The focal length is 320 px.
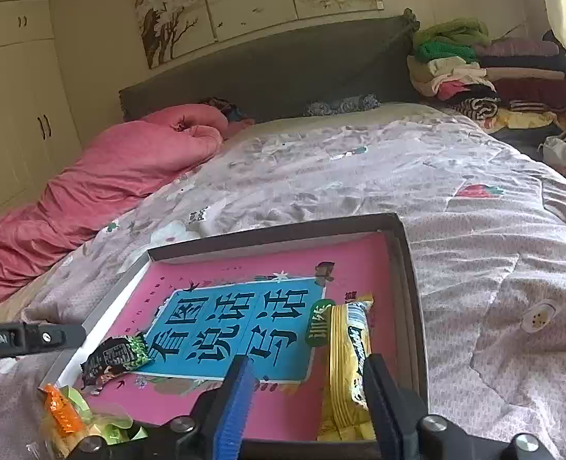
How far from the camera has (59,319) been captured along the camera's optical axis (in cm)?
31.7

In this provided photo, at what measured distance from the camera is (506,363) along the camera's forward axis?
0.161m

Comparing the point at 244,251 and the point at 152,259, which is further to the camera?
the point at 152,259

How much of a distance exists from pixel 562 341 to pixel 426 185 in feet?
1.029

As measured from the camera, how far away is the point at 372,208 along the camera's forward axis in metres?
0.406

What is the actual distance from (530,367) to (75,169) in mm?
936

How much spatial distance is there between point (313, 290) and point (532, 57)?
6.022 feet

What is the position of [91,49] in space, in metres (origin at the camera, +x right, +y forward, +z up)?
(-1.707, 2.126, 1.670)

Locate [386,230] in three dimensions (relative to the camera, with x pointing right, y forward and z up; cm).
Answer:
(9.9, 29.5, 0.1)

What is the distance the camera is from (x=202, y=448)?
0.209 ft

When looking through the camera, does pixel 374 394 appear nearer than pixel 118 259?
Yes

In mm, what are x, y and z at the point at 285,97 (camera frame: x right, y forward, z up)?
(0, 1936, 855)

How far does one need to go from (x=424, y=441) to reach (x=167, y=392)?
19.9 cm

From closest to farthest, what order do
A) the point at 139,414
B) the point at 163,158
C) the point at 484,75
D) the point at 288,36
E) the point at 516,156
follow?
the point at 139,414
the point at 516,156
the point at 163,158
the point at 484,75
the point at 288,36

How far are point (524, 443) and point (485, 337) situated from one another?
0.147m

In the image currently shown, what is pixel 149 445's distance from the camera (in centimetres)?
6.1

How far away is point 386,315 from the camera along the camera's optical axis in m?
0.213

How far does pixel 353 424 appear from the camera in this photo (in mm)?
129

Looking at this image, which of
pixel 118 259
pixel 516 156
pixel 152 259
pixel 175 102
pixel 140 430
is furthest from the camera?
pixel 175 102

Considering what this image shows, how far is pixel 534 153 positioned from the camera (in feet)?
3.683

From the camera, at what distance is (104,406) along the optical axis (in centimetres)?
20.1

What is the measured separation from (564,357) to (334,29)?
2147 millimetres
